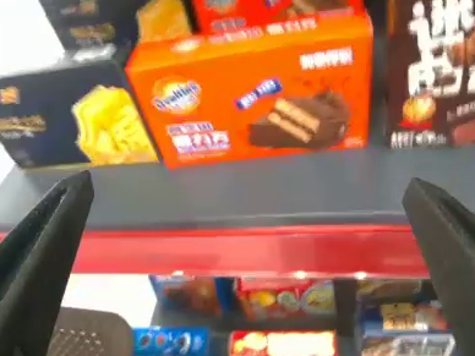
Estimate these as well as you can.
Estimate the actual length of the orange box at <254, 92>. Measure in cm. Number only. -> 17.3
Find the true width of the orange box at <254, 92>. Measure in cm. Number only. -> 10.2
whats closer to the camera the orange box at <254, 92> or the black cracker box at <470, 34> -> black cracker box
